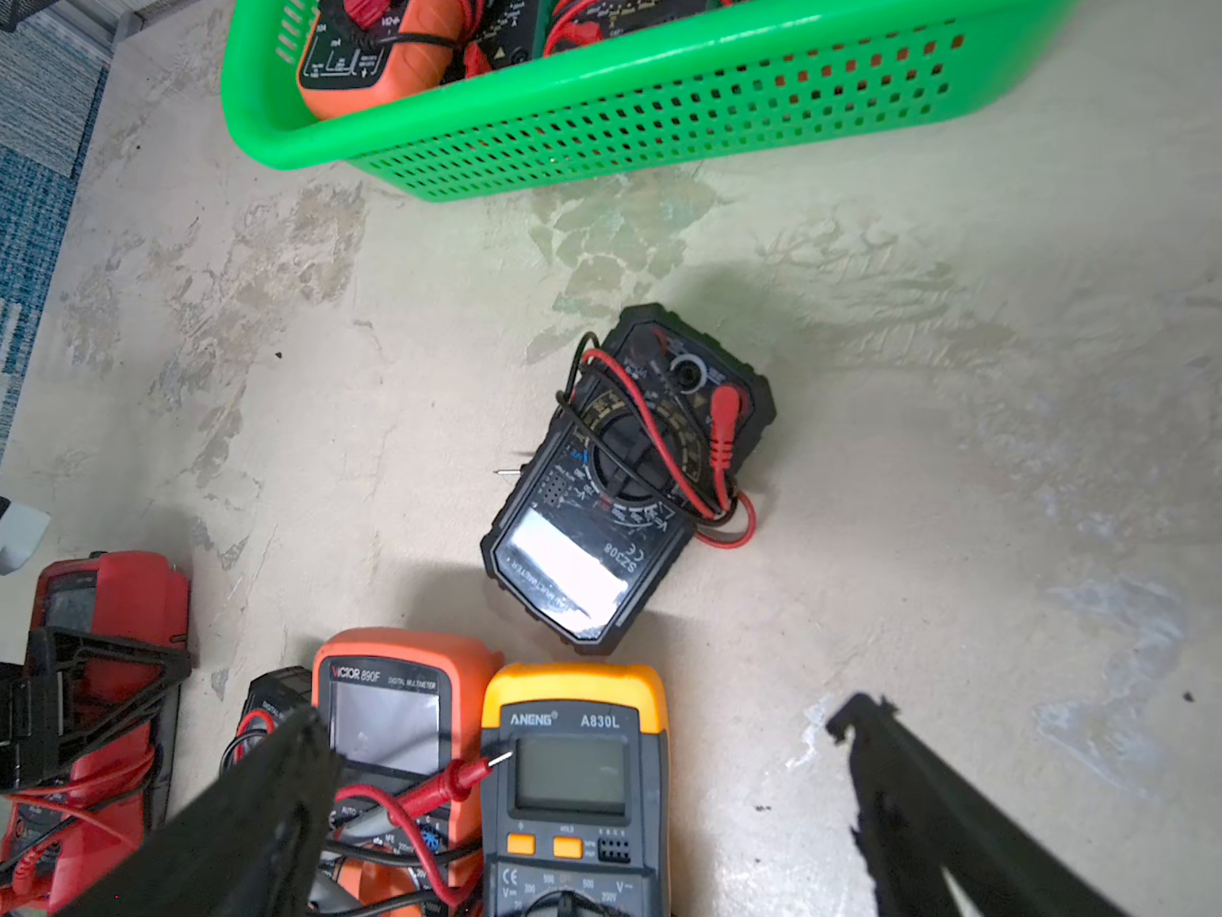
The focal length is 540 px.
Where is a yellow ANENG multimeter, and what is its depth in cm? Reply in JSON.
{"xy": [577, 796], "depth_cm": 19.1}
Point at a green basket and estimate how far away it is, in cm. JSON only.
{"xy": [725, 86], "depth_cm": 19.1}
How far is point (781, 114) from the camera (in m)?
0.205
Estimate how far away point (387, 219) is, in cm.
34.3
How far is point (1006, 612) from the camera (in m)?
0.178
